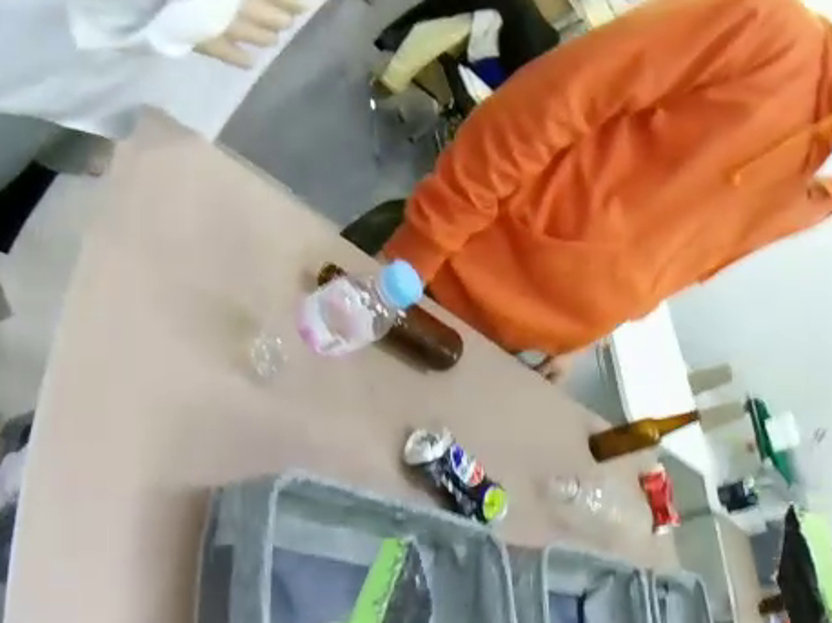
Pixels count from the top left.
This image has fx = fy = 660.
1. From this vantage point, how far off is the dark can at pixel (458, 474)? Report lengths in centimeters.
67.0 centimeters
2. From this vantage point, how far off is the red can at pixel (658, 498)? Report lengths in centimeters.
124.1 centimeters
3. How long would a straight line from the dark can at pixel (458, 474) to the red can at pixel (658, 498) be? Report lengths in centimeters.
69.3 centimeters
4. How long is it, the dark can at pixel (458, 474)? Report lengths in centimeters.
13.5 centimeters
